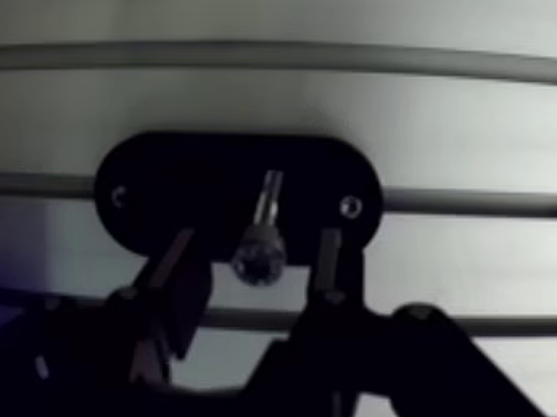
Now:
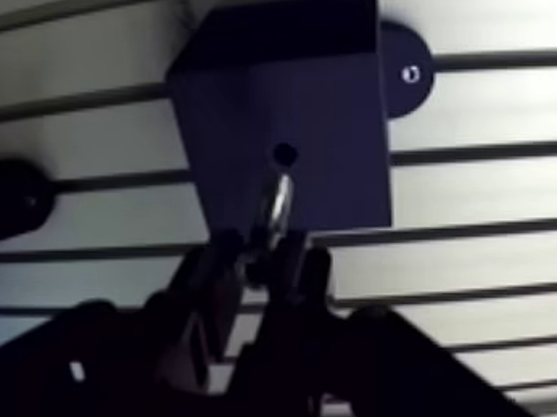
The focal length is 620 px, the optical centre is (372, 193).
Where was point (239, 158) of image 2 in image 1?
out of view
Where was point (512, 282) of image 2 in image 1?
out of view
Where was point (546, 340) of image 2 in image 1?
out of view
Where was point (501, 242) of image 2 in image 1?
out of view
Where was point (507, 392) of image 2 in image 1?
out of view
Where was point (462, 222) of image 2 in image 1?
out of view
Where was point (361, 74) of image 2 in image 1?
out of view
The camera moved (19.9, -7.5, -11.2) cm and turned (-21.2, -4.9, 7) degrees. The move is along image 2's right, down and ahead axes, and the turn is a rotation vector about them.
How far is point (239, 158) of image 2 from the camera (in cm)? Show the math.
Same point in image 1: out of view, so can't triangulate
Estimated depth ≈ 22.3 cm
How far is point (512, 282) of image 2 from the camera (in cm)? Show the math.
Same point in image 1: out of view, so can't triangulate
Estimated depth ≈ 35.8 cm
